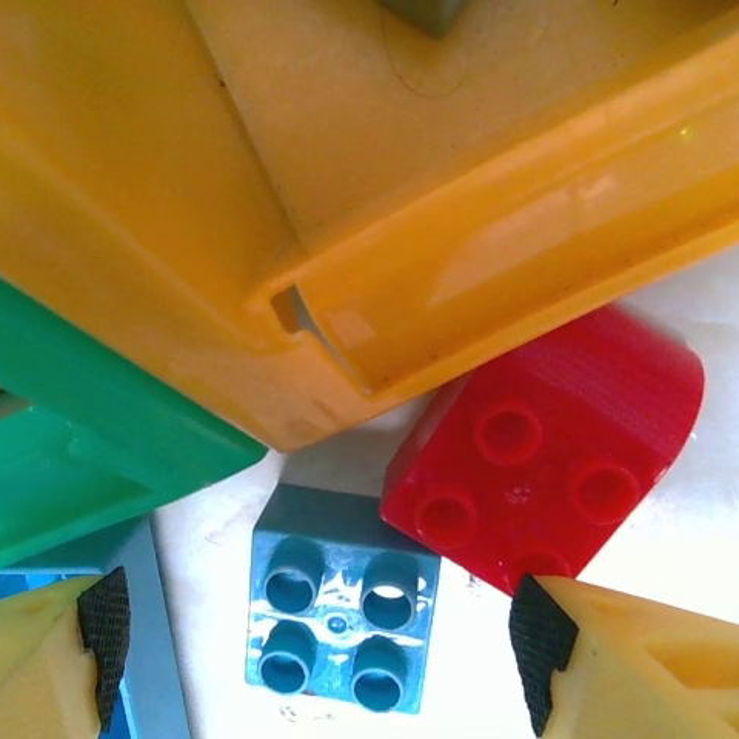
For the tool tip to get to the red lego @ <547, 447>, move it 3.4 cm right, 2.3 cm up and 0.8 cm forward.
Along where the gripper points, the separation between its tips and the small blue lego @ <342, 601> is 0.7 cm.
